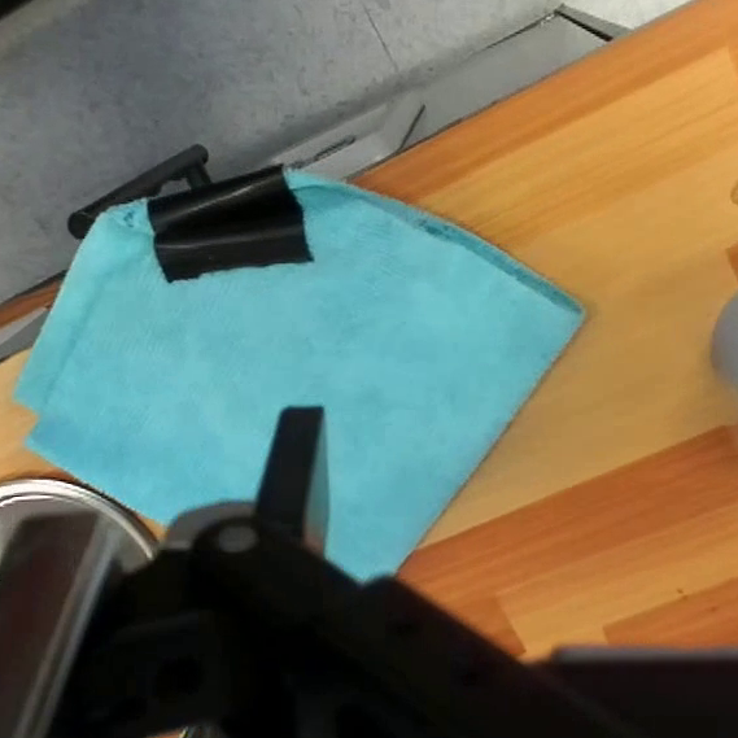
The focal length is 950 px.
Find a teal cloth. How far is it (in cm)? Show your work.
Location: (406, 333)
Edges: (75, 258), (479, 460)
Size in pixels = sqrt((479 - 75)^2 + (460 - 258)^2) = 452 px
True size ≈ 15.9 cm
Distance = focal length * true size / size in pixels = 950 * 15.9 / 452 = 33.4 cm
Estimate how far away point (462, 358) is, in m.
0.330
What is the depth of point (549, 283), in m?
0.329
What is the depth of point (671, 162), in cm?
31.6
